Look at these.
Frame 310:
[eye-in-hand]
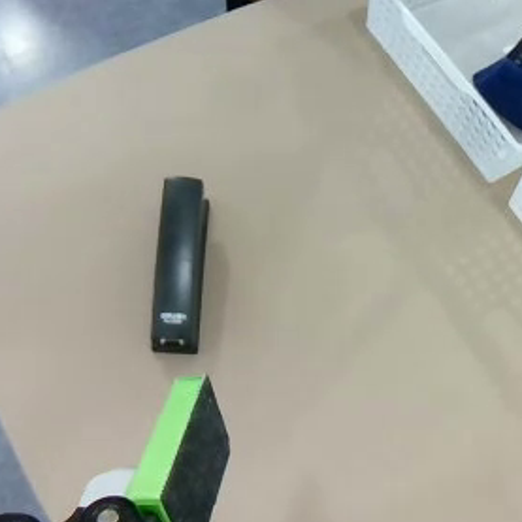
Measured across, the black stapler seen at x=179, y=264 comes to 0.033 meters.
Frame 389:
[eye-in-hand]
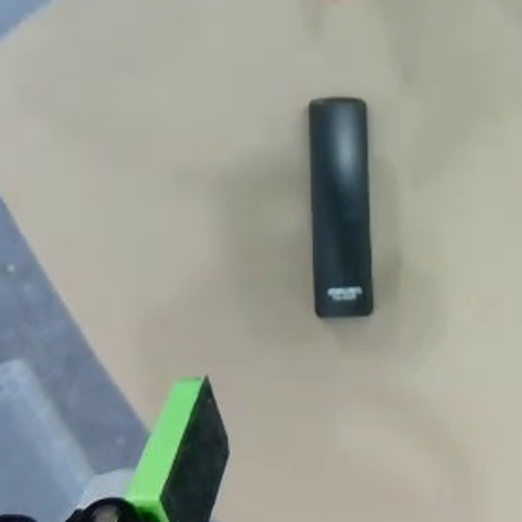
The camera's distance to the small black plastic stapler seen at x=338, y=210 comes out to 0.331 meters.
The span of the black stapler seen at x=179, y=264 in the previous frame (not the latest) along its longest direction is 0.118 meters.
